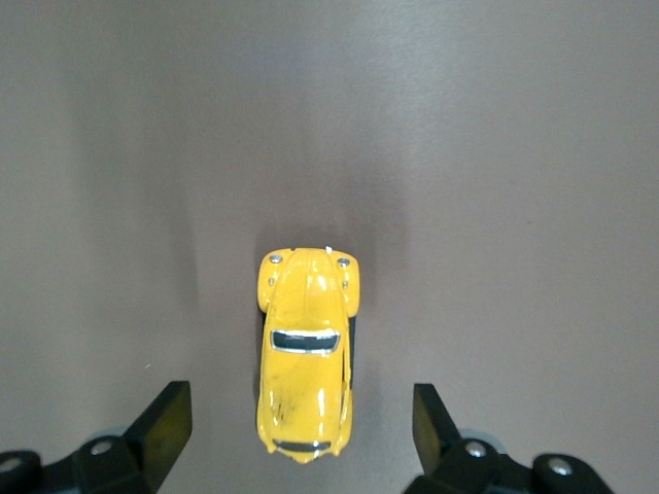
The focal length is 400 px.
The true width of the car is 4 cm.
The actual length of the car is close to 9 cm.
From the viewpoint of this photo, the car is 17 cm away.
